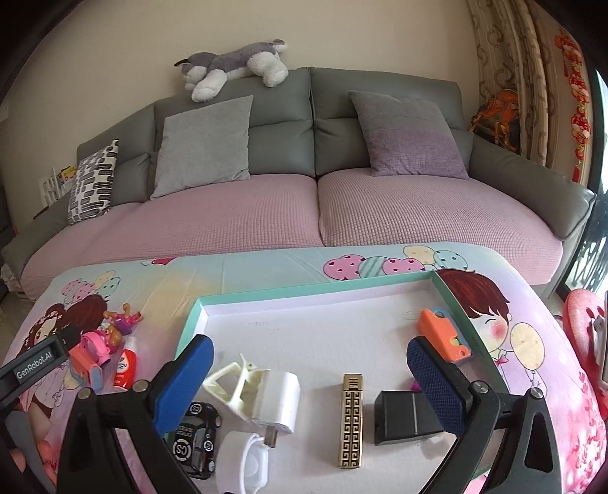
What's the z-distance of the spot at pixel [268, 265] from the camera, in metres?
Maybe 0.341 m.
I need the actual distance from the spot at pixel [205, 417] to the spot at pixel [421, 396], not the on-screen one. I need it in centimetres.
About 17.3 cm.
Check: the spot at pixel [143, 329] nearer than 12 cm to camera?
no
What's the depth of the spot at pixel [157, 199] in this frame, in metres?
0.692 m.
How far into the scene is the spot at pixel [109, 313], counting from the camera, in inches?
I'd estimate 9.3 in.
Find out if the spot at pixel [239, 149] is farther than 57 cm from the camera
yes
